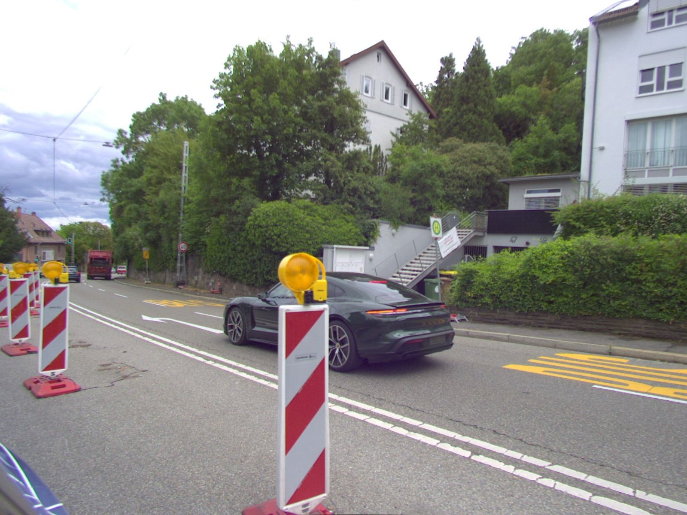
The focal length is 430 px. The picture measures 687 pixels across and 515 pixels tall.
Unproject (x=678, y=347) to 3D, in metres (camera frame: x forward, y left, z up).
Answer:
(7.62, -6.11, -1.61)

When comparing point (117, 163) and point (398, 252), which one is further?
point (117, 163)

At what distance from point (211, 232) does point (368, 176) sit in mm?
9116

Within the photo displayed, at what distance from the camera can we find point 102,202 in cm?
5882

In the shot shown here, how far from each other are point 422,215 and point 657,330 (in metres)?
15.2

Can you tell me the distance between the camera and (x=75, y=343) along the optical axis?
27.5 feet

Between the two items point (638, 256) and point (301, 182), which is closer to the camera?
point (638, 256)

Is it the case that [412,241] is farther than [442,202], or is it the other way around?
[442,202]

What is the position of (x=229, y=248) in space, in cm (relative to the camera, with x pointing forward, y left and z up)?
(2165, 572, 45)

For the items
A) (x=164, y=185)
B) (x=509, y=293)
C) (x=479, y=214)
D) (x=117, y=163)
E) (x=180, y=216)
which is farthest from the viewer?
(x=117, y=163)

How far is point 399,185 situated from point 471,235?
4.29 m

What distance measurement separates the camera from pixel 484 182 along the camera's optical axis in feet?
83.4

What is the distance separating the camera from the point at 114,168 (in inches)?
2029

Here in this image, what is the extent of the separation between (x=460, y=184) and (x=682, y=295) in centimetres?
1661

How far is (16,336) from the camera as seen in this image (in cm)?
948

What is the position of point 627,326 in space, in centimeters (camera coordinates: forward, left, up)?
(902, -613, -144)

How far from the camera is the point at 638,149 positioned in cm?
1923

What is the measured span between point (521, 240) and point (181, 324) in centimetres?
1587

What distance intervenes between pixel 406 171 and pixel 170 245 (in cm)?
1758

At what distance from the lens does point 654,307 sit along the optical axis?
875 cm

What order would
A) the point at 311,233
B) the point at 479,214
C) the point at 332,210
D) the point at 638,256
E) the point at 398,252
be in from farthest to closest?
the point at 479,214 > the point at 398,252 > the point at 332,210 > the point at 311,233 > the point at 638,256

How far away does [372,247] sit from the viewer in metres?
19.5

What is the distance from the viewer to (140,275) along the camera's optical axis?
4230 centimetres
